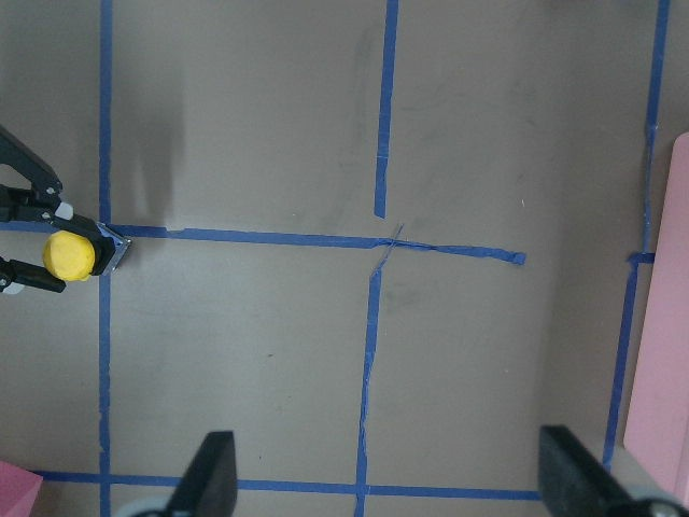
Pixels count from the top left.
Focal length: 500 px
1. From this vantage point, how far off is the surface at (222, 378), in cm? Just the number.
46.1
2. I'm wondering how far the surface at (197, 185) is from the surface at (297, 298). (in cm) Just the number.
13.3
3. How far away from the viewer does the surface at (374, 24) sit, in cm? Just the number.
42.4
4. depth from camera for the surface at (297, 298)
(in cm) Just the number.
45.3
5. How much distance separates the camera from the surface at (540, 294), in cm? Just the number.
45.7
